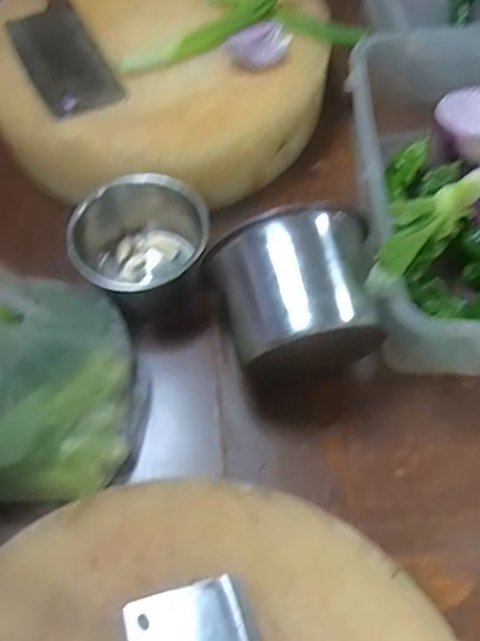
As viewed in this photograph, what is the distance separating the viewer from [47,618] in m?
0.406

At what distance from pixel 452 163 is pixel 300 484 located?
39.8 centimetres

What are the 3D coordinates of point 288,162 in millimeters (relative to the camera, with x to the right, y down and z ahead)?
(55, -181, 695)

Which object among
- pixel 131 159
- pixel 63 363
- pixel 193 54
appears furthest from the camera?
pixel 193 54

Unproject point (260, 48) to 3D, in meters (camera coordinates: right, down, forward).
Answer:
(0.021, -0.288, 0.646)

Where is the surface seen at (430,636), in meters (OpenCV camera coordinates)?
(0.128, 0.214, 0.400)

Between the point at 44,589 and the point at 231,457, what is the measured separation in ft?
0.654

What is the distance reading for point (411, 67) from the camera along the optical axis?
68.1 centimetres

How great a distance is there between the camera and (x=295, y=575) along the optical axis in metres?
0.422

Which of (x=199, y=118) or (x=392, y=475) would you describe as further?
(x=199, y=118)

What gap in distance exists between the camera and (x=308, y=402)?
564mm

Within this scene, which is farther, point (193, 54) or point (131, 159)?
point (193, 54)

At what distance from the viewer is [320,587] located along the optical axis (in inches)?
16.43

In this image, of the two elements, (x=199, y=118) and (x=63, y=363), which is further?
(x=199, y=118)

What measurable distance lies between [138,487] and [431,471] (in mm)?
266

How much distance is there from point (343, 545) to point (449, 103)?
0.495 meters

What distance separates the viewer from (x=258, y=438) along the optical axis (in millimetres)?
553

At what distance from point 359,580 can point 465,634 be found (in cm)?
13.3

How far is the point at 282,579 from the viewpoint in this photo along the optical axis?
0.421 m

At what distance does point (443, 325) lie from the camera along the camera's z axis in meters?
0.482

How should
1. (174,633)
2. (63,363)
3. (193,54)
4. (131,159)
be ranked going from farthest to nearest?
(193,54) > (131,159) > (63,363) > (174,633)

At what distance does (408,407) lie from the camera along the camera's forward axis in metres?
0.565

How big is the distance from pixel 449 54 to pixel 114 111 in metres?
0.370
